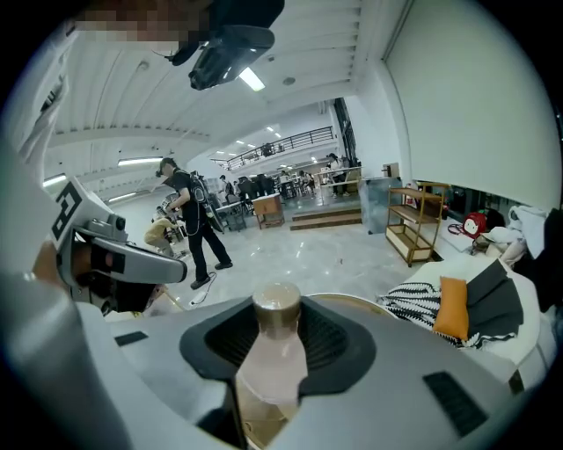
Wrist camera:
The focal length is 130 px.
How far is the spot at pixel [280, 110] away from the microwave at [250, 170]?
I'd need a view that shows the microwave, and this one doesn't.
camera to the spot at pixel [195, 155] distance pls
336 cm
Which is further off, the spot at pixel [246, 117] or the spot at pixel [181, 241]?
the spot at pixel [181, 241]
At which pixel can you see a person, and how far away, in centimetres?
[188, 220], 138 cm
